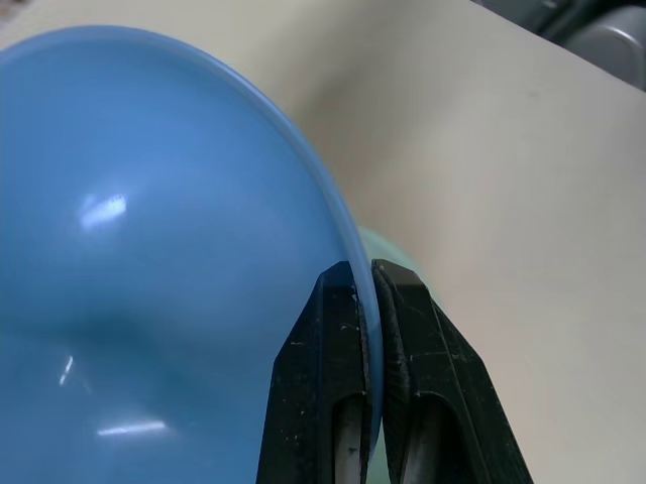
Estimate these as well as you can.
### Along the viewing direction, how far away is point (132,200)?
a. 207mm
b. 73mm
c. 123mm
c

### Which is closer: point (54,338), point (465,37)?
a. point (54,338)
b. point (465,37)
a

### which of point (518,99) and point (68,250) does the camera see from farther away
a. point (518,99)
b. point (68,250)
a

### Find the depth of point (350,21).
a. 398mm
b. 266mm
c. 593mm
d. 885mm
b

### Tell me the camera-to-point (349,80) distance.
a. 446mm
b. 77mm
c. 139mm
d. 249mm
d

